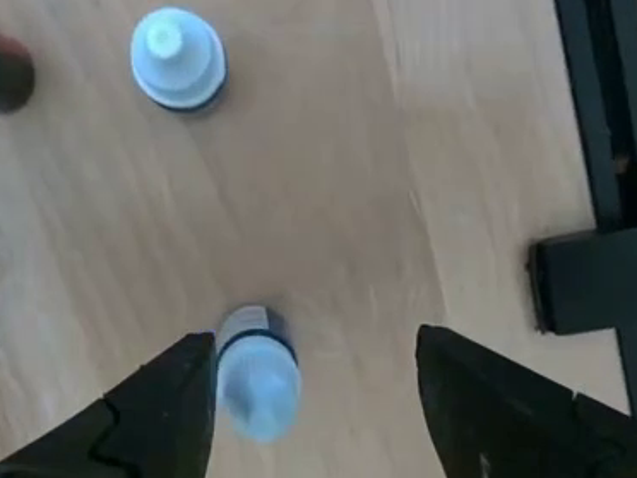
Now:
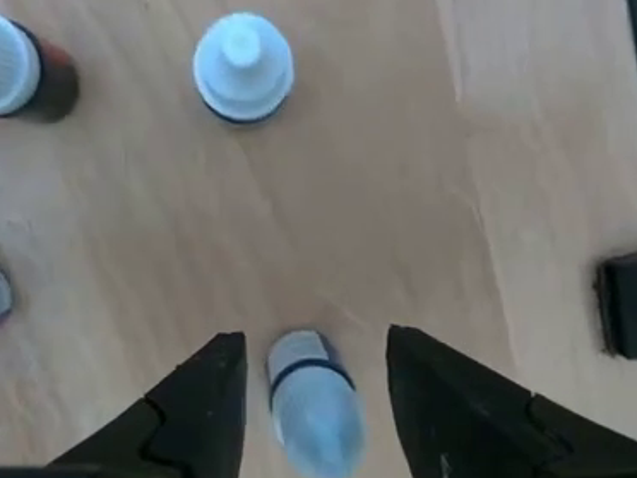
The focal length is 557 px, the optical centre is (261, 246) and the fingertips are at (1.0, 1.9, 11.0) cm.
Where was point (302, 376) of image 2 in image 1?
[245, 345]
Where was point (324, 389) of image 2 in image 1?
[265, 356]
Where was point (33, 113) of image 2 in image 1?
out of view
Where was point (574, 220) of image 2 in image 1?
[506, 204]
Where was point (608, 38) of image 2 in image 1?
[535, 33]
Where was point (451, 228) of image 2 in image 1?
[389, 212]
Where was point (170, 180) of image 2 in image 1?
[123, 166]
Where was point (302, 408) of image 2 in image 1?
[243, 373]
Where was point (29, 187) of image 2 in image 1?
out of view
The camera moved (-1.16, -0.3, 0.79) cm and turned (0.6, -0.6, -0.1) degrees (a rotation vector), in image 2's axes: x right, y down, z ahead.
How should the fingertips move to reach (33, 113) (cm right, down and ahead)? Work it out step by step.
In image 1: out of view, so can't triangulate
Depth by eye ≈ 11.1 cm
Right of the camera = (x - centre x) × depth / focal length = (33 - 261) × 11.1 / 557 = -4.5 cm
Down from the camera = (y - centre y) × depth / focal length = (113 - 246) × 11.1 / 557 = -2.7 cm
Offset = (right, down, depth) - fingertips = (-4.5, -2.7, 11.1) - (1.0, 1.9, 11.0) = (-5.5, -4.6, 0.1) cm
Would closing now pinch that exact spot? no
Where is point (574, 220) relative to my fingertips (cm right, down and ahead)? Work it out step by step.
In image 1: (506, 204)
Lens distortion: small
With the camera's turn undone = (506, 204) rotated by (-0.6, 0.6, 0.1) degrees = (513, 210)
Shift in x = 513 - 574 = -61 px
Pixels from centre = 513 - 261 = 252 px
Depth = (focal length × move right - pixels from centre × move ahead) / shift = (557 × (-1.16) - 252 × 0.79) / (-61) = (-646.12 - 199.08) / (-61) = -845.2 / (-61) = 13.9 cm
Right of the camera = (x - centre x) × depth / focal length = (574 - 261) × 13.9 / 557 = 7.8 cm
Down from the camera = (y - centre y) × depth / focal length = (220 - 246) × 13.9 / 557 = -0.6 cm
Offset = (right, down, depth) - fingertips = (7.8, -0.6, 13.9) - (1.0, 1.9, 11.0) = (6.8, -2.5, 2.9) cm
Would closing now pinch that exact spot? no
